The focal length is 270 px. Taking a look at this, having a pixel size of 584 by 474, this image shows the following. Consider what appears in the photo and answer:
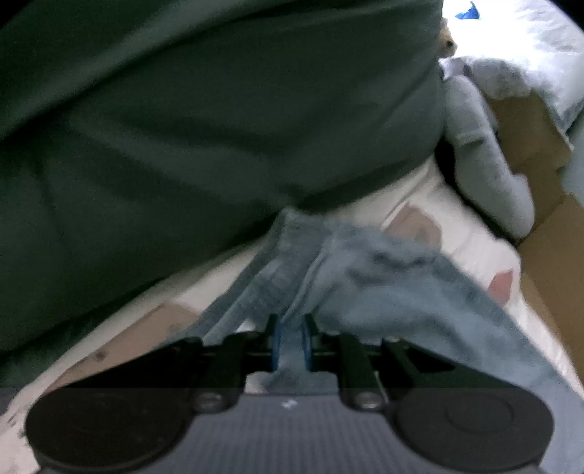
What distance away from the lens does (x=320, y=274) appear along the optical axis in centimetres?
23.2

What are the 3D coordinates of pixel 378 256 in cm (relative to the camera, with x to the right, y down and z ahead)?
(9.2, 0.7, 25.5)

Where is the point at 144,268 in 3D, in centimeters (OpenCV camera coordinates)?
(-11.4, 1.5, 19.8)

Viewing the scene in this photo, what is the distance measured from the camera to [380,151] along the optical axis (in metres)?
0.250

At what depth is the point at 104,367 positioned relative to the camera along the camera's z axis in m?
0.185

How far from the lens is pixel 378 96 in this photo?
21.1 centimetres

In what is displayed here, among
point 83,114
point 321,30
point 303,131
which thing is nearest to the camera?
point 83,114

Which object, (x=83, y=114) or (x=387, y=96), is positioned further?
(x=387, y=96)

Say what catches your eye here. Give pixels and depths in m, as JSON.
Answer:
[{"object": "dark green cloth", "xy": [204, 109], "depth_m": 0.151}, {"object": "blue denim garment", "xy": [368, 277], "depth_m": 0.238}]

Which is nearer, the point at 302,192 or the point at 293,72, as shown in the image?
the point at 293,72

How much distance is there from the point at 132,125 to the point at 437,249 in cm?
32.2

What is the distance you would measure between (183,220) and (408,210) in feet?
0.838

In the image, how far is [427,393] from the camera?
0.052 meters

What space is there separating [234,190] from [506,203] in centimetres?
35.5

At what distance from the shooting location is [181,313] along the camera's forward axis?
0.759ft

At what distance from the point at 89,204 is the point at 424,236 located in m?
0.330

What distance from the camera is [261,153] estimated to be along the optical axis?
19.6 centimetres

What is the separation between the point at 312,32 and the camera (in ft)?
0.481
